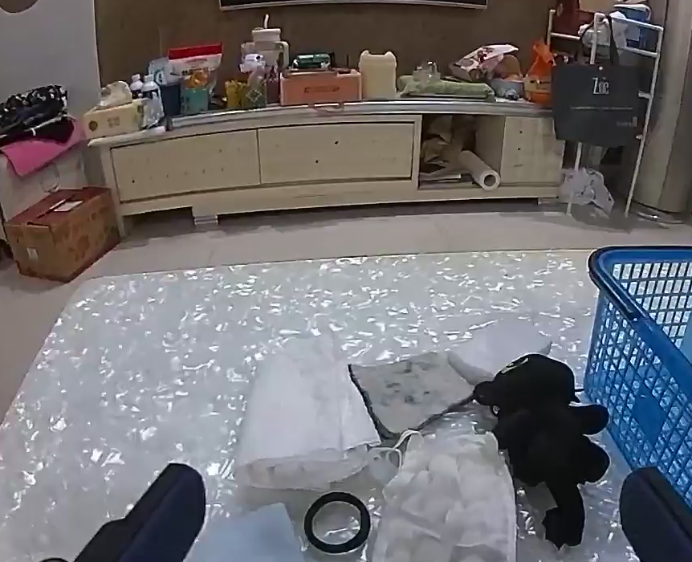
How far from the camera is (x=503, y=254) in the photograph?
63.4 cm

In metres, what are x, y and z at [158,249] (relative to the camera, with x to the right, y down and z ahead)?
(-0.655, -0.118, 1.631)

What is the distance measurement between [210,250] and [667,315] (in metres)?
1.432

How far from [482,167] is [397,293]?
1446 millimetres

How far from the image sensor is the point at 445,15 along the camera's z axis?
1.742 m

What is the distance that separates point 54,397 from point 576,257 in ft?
2.185

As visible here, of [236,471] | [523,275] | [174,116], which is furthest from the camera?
[174,116]

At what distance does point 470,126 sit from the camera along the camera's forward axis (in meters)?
1.971

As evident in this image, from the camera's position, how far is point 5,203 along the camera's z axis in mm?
1510

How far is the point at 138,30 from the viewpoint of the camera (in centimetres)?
168.7

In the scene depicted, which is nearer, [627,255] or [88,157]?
[627,255]

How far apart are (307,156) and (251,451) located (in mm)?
1457

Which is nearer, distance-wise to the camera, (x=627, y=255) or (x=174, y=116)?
(x=627, y=255)

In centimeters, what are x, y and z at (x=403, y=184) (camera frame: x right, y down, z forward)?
(20.6, -35.7, 177.9)

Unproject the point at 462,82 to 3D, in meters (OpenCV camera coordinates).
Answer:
(0.412, -0.744, 1.685)

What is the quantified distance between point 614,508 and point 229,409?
328mm

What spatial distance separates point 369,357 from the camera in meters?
0.469

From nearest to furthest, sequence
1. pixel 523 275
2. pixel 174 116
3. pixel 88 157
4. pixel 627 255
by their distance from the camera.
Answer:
1. pixel 627 255
2. pixel 523 275
3. pixel 174 116
4. pixel 88 157

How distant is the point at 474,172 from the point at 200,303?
59.34 inches

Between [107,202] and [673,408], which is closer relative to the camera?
[673,408]

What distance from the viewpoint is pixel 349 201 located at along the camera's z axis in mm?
1785

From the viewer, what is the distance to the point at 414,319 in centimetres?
51.9

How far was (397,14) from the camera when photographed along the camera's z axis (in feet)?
5.677
